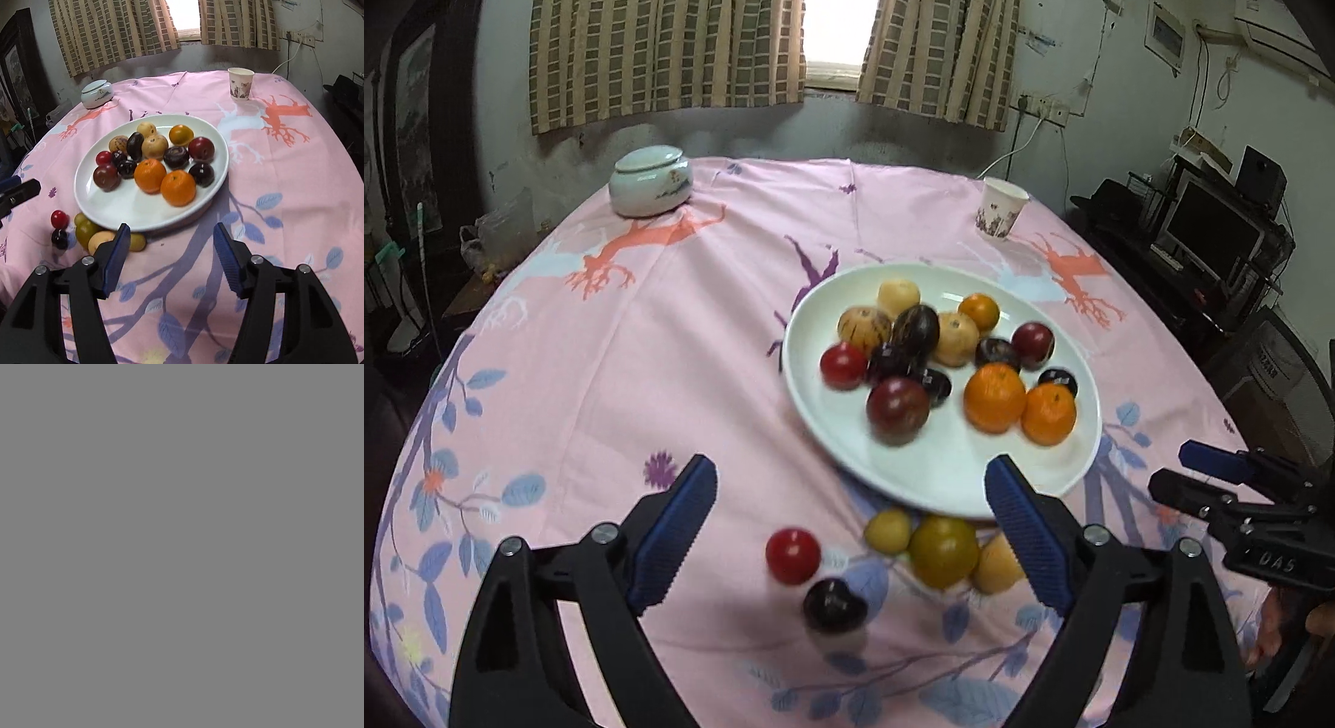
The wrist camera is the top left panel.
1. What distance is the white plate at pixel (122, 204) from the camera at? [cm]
That's 24.0 centimeters.
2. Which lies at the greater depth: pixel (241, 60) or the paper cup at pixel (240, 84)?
Probably pixel (241, 60).
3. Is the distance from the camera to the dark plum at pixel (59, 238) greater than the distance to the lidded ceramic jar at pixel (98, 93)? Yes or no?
No.
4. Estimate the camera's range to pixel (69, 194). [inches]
Depth: 10.9 inches.
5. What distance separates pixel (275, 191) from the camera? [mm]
221 millimeters.
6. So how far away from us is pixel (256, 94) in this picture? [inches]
Maybe 16.5 inches.
